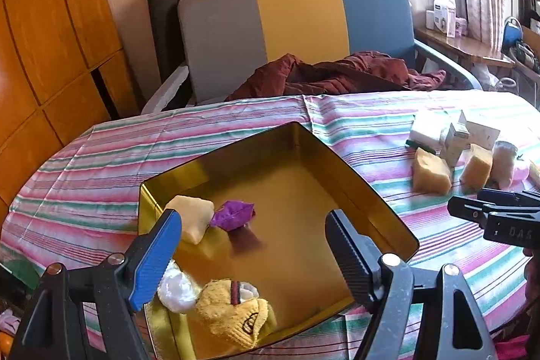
Q1. Which is the closer of the two, the white wad or the dark red cloth?
A1. The white wad.

Q2. I want to know how far the pale yellow sponge is from the camera.
A2. Approximately 0.285 metres.

Q3. For a 0.02 metres opening, is the purple wrapper narrow enough? (Y/N)
A3. N.

Q4. At what distance from the camera does the purple wrapper appear?
A4. Approximately 0.269 metres.

Q5. Checking: how far is the gold tray from my camera right now?
A5. Approximately 0.338 metres.

